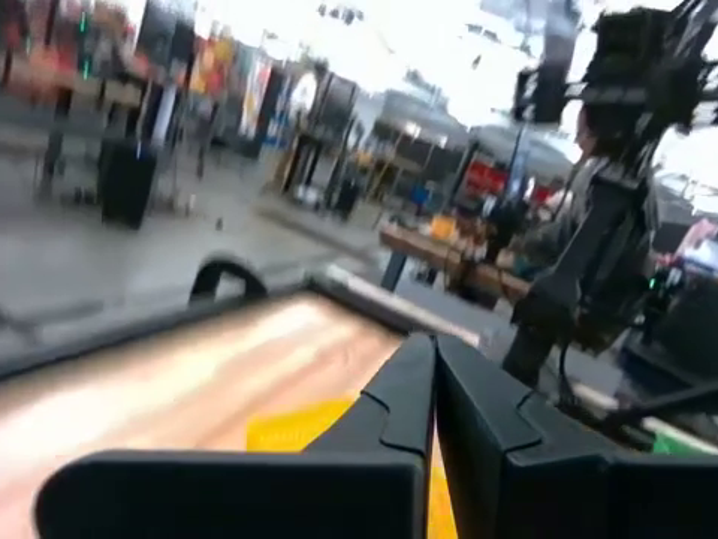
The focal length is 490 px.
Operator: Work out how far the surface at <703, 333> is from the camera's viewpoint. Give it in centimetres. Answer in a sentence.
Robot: The surface at <703, 333> has a depth from the camera of 274.4 centimetres.
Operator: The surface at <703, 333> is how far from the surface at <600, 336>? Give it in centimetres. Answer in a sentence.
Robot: The direct distance between the surface at <600, 336> and the surface at <703, 333> works out to 138.4 centimetres.
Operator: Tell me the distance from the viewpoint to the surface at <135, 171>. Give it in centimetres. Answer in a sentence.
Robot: The depth of the surface at <135, 171> is 336.3 centimetres.
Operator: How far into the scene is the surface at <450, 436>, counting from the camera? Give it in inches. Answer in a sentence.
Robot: From where the picture was taken, the surface at <450, 436> is about 3.3 inches away.
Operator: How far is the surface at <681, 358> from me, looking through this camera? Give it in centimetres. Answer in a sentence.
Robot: Along the camera's viewing axis, the surface at <681, 358> is 273.2 centimetres out.
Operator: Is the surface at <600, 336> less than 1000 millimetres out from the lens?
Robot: nope
